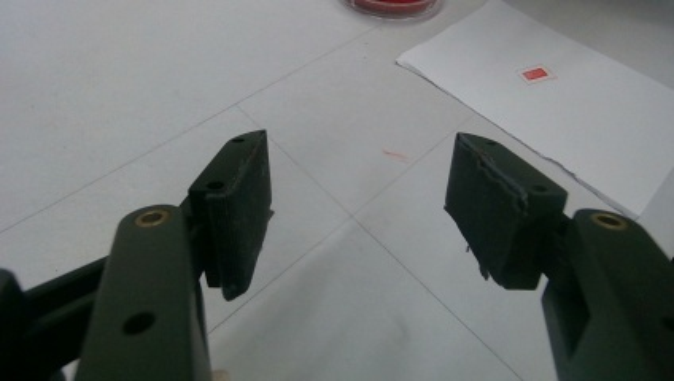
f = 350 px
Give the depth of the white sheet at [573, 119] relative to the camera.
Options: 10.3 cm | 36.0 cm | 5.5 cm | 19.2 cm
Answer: 19.2 cm
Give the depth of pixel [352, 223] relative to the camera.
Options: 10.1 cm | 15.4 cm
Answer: 15.4 cm
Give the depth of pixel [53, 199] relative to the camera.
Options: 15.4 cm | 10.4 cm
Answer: 15.4 cm
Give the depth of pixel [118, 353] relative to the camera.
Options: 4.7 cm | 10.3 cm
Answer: 4.7 cm
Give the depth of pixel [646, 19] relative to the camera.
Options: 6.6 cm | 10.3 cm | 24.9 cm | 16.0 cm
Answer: 24.9 cm
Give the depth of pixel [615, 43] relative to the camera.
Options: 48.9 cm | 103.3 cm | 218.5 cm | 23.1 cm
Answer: 23.1 cm
